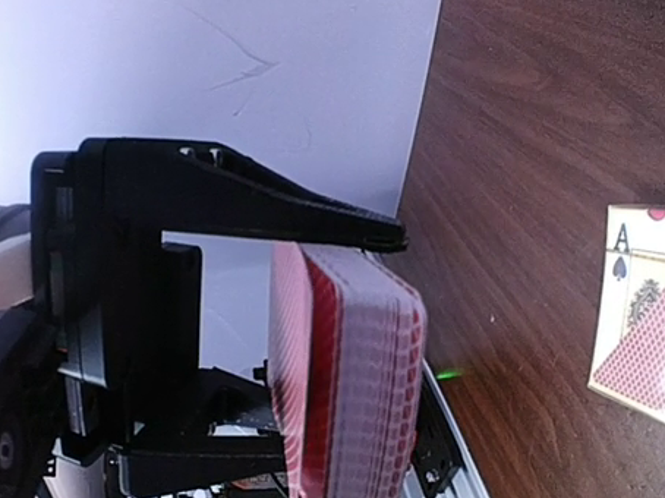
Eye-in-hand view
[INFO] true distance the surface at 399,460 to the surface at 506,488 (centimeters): 28
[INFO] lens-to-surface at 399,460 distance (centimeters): 9
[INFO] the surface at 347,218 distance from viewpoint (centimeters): 13
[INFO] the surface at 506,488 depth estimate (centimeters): 31
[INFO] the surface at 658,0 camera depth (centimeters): 19
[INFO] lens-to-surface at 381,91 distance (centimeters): 50
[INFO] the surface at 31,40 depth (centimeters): 41
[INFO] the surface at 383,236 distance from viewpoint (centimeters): 13
